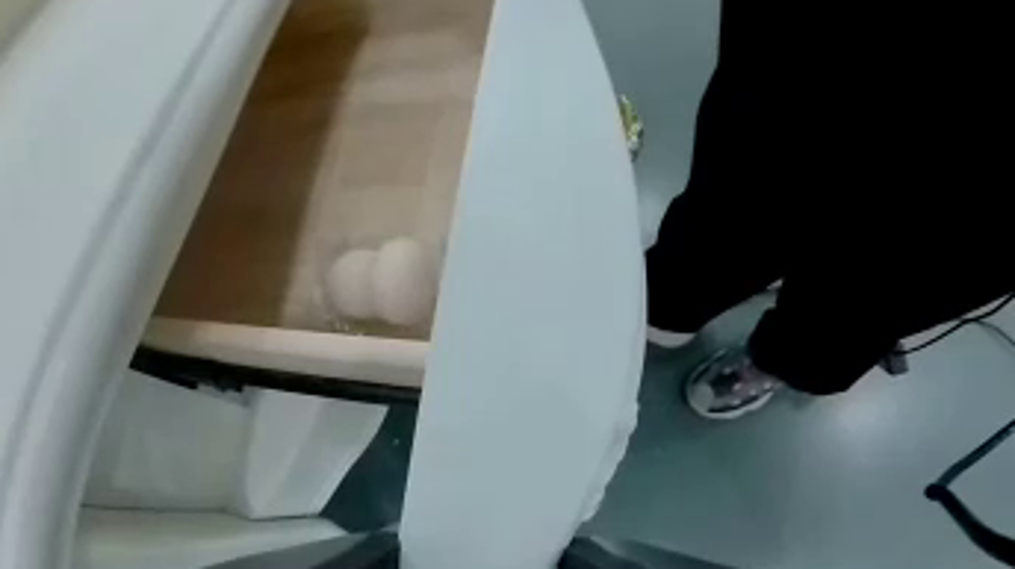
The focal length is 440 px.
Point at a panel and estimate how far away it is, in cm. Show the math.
Location: (517, 311)
Endpoints: (447, 258), (644, 292)
Size in pixels = √((644 − 447)² + (292 − 258)²) = 200 px
Actual size ≈ 4.7 cm
Distance = focal length × actual size ÷ size in pixels = 440 × 4.7 ÷ 200 = 10.3 cm
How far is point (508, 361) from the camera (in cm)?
9.7
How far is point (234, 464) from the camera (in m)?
0.228
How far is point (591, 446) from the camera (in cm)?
9.5
